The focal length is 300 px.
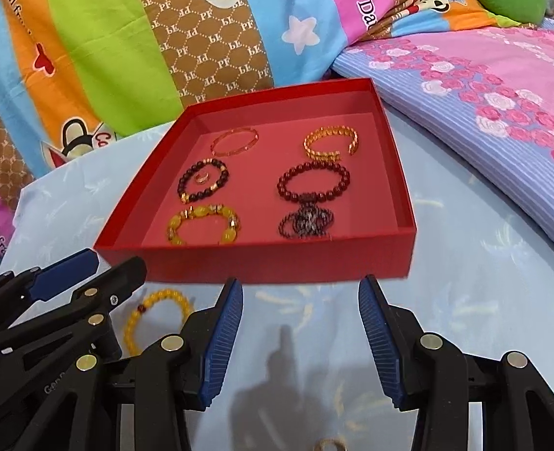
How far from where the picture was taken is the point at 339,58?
0.403 metres

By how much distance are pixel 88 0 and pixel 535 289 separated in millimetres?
607

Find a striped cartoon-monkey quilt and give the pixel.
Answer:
[128, 5]

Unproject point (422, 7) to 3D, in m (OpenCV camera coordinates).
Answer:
(0.270, -0.414, 0.412)

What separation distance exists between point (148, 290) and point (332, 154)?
0.696 ft

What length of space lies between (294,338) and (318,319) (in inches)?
0.78

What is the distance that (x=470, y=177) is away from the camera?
23.1 cm

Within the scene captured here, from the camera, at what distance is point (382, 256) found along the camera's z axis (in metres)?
0.171

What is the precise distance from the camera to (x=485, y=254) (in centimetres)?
17.9

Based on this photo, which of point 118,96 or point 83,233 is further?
point 118,96

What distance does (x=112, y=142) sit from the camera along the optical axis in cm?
44.7

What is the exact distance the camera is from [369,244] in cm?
16.3

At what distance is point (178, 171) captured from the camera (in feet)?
1.132

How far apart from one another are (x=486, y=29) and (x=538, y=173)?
0.480 meters

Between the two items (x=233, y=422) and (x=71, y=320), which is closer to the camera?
(x=71, y=320)

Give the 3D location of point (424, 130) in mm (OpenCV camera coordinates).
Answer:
(161, -104, 291)

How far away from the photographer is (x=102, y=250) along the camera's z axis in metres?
0.211

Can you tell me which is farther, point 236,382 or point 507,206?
point 507,206
